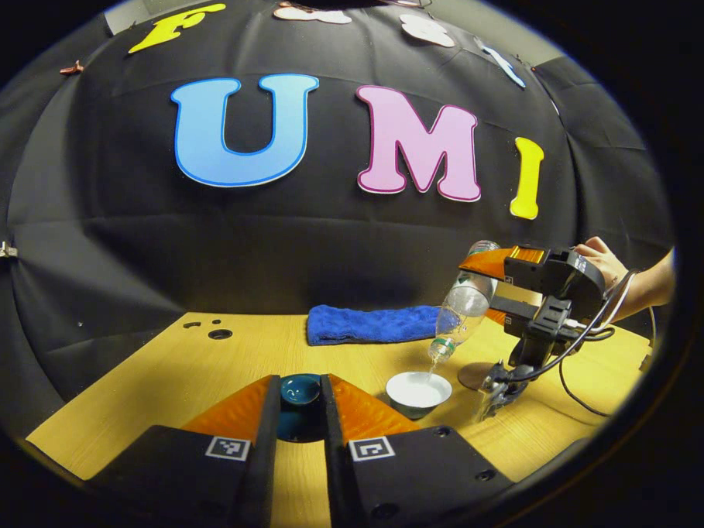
Am I right that the spot at pixel (155,300) is closer to the camera than the spot at pixel (158,418), or not? Reply YES or NO.
=> NO
what depth is the spot at pixel (171,256) at
Give it in millimeters.
=> 443 millimeters
Can you estimate how far the spot at pixel (158,418) is from the spot at pixel (417,237)? Give it in millimeters.
=> 621 millimeters
Distance, the spot at pixel (222,441) to the spot at pixel (171,256)? Give it in millimeters.
=> 534 millimeters
So how far away from us is the spot at pixel (417,237) in this picture? Give it in millimeters.
=> 579 millimeters
Which of the two, the spot at pixel (291,156) or the spot at pixel (222,441), is further from the camera?
=> the spot at pixel (291,156)
